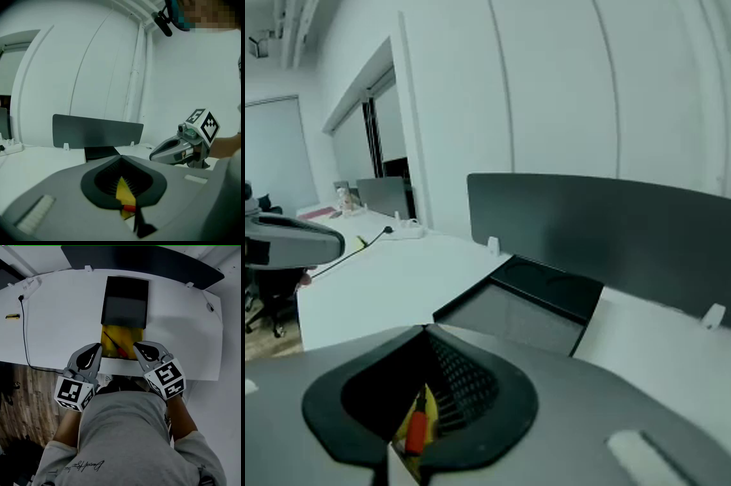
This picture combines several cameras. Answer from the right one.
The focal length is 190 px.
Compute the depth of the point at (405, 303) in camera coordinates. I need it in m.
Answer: 0.420 meters.
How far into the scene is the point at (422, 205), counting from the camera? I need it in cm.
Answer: 91.2 centimeters.
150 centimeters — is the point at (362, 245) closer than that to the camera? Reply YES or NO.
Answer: YES.
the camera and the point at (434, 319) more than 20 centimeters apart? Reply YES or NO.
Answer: YES.
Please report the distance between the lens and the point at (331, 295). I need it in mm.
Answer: 412 millimeters.
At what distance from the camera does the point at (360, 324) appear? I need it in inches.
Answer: 13.6 inches.
